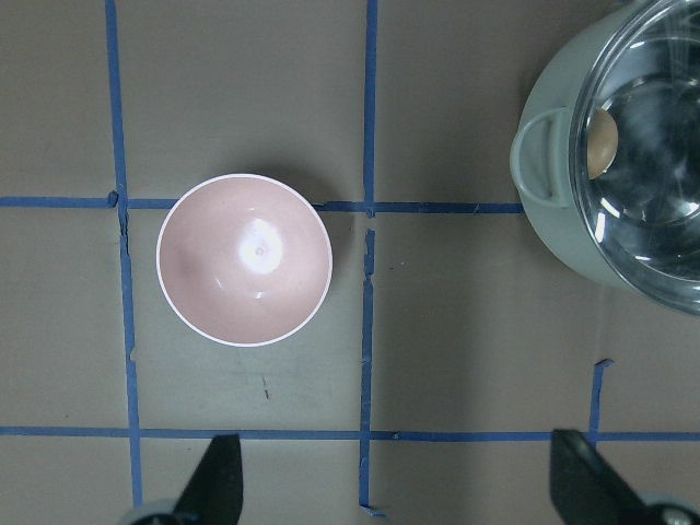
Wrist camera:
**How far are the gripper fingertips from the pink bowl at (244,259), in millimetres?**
356 mm

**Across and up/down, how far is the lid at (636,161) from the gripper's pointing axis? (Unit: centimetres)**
24.1 cm right, 11.8 cm up

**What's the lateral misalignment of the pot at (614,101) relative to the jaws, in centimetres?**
21.6 cm right

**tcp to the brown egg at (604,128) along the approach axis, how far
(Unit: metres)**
0.264 m

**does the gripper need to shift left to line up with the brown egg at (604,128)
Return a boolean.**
False

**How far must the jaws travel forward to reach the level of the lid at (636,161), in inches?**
12.0 in

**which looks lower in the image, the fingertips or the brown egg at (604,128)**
The fingertips

